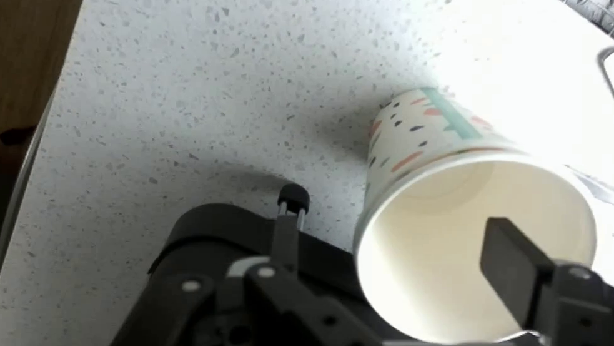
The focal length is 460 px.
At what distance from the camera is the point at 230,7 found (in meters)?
0.246

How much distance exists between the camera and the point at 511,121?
267 millimetres

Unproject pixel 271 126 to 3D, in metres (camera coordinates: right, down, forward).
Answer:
(-0.021, -0.028, 0.276)

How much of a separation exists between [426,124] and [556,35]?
10.9cm

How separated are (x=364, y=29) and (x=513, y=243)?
149 millimetres

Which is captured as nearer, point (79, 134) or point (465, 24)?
point (465, 24)

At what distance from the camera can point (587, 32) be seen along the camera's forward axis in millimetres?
243

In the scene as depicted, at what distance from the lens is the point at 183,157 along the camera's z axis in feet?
0.949

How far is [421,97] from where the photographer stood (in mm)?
235

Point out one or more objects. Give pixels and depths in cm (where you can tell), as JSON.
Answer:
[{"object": "table", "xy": [182, 109], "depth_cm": 27.5}, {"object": "cup", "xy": [432, 214]}]

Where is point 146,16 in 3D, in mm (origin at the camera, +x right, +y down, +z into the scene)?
(-87, -84, 251)

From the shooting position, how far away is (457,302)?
19.0 centimetres

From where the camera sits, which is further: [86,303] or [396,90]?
[86,303]

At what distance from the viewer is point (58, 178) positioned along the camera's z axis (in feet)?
0.991

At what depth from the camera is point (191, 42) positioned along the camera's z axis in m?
0.256

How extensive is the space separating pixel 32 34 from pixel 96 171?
115.8 centimetres

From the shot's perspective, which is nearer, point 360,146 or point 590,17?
point 360,146

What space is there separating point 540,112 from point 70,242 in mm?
321
